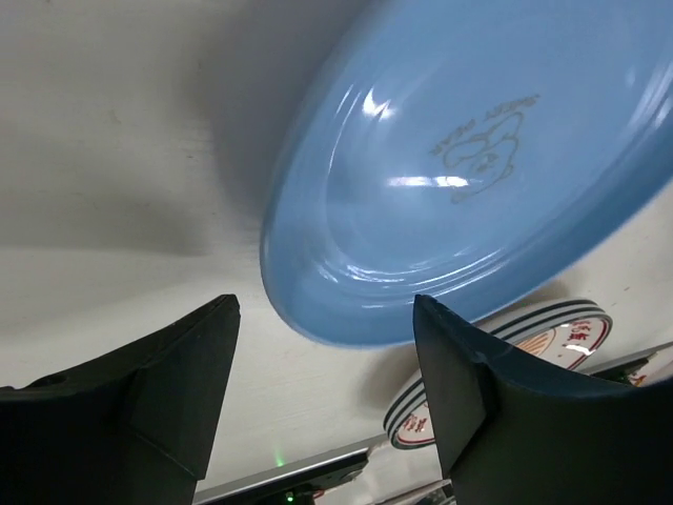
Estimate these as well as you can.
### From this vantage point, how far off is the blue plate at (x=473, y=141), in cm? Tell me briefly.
It's roughly 15.9 cm from the lens.

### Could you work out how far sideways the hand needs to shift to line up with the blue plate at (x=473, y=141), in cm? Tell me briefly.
Probably 5.8 cm right.

